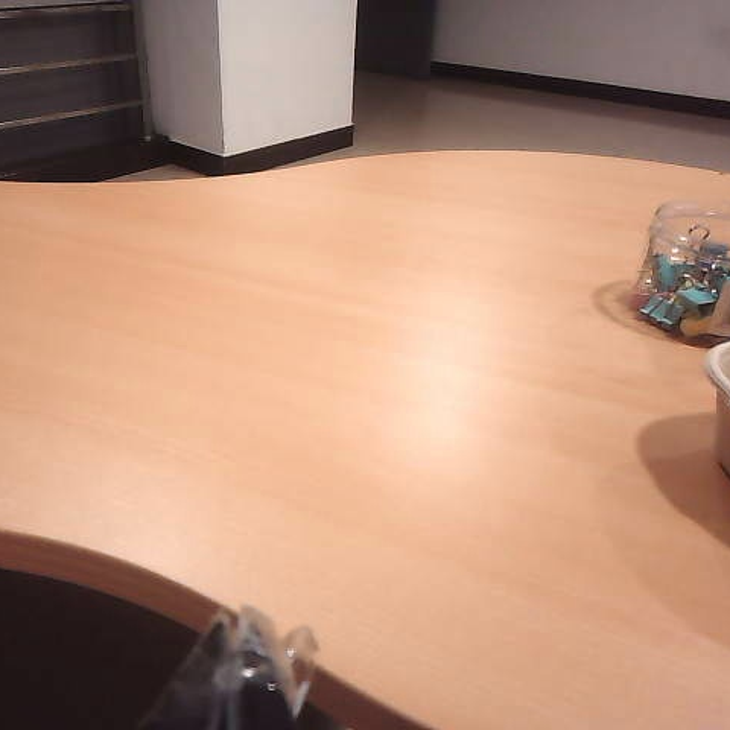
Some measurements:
1. What lateral correction lines the TCP up with the clip box at pixel (709,272) in centimeters? A rough figure will do.
26 cm right
2. Along the direction of approach, how far does the clip box at pixel (709,272) lie ahead of the tips in centimeters? A rough figure will do.
34 cm
